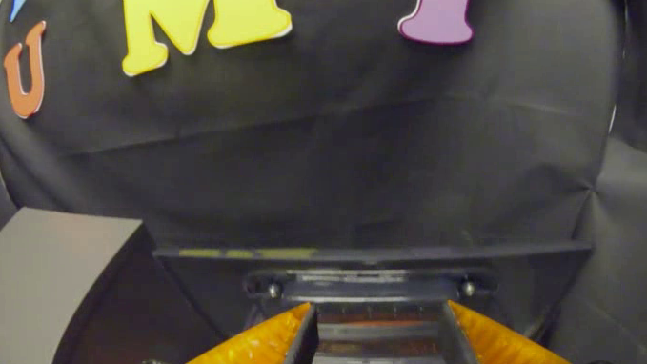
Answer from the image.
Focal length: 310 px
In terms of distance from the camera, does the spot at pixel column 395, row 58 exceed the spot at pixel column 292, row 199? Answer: no
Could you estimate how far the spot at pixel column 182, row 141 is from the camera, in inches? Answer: about 21.5 inches
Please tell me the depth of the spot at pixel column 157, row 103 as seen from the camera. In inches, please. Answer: about 19.9 inches
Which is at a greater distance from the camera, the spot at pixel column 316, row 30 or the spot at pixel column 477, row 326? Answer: the spot at pixel column 316, row 30
